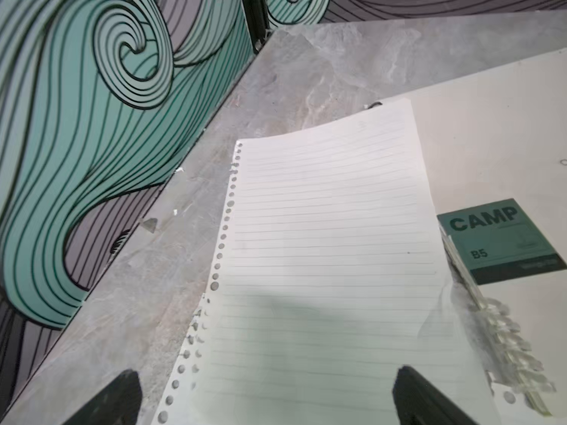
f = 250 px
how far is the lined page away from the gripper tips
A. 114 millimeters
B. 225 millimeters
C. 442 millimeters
A
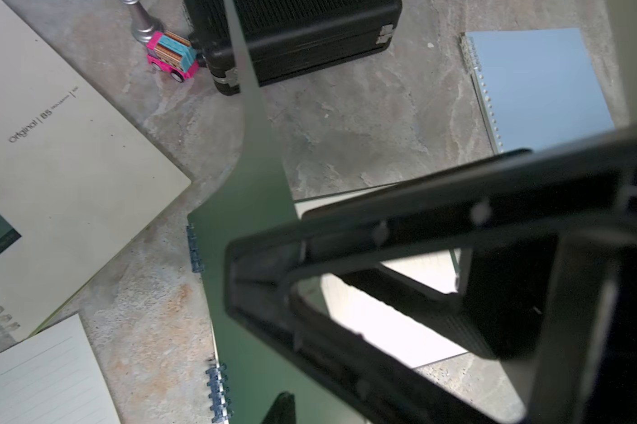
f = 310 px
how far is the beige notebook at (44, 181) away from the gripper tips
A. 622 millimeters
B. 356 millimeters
B
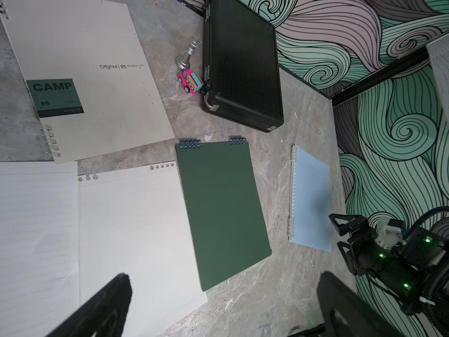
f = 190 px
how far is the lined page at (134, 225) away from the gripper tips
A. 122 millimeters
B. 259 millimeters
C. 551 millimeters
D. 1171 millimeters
B
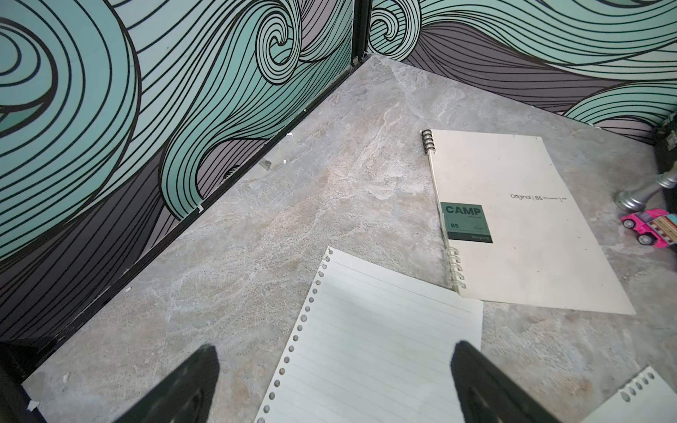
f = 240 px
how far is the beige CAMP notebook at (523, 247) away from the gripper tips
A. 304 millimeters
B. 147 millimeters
A
